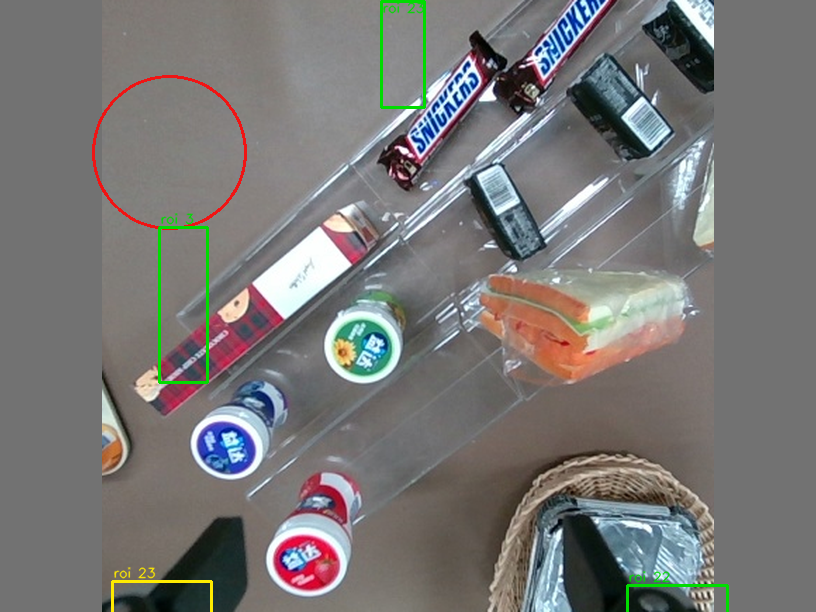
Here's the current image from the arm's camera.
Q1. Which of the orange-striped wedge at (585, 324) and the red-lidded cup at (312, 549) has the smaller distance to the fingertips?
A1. The orange-striped wedge

